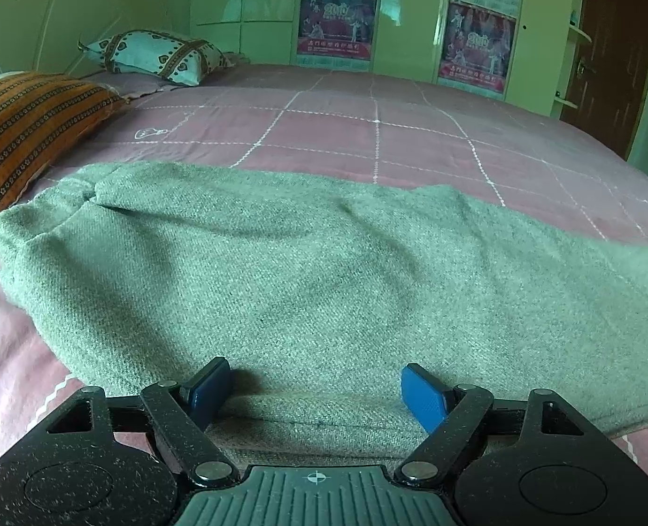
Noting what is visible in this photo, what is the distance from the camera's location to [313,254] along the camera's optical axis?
0.22 meters

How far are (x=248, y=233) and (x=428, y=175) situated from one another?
0.25m

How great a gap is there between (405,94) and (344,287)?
788 millimetres

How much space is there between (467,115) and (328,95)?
320 millimetres

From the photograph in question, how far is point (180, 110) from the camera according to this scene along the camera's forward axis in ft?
1.77

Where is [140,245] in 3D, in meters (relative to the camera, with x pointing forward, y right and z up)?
(0.190, -0.109, 0.012)

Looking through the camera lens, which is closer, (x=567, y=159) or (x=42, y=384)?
(x=42, y=384)

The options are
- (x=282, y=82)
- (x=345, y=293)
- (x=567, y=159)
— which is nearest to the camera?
(x=345, y=293)

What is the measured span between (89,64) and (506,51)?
6.369 ft

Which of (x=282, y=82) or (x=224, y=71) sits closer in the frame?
(x=282, y=82)

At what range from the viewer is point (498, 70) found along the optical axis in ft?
5.12

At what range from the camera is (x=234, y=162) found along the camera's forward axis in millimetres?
375

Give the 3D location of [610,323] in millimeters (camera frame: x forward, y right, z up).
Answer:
(197, 216, -40)

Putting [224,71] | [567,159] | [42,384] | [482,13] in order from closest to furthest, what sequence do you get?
[42,384] < [567,159] < [224,71] < [482,13]

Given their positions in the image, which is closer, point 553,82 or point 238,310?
point 238,310

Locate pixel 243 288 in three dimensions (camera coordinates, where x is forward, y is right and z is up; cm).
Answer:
(19.1, -4.5, -1.4)

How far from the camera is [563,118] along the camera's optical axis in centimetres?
200.1

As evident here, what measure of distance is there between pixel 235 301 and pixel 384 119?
0.48m

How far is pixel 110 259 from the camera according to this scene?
6.83 inches

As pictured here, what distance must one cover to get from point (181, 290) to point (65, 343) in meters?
0.07

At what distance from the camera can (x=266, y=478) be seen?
58mm

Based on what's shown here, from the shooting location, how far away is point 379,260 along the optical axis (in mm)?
227

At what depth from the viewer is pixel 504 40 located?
1.45 metres
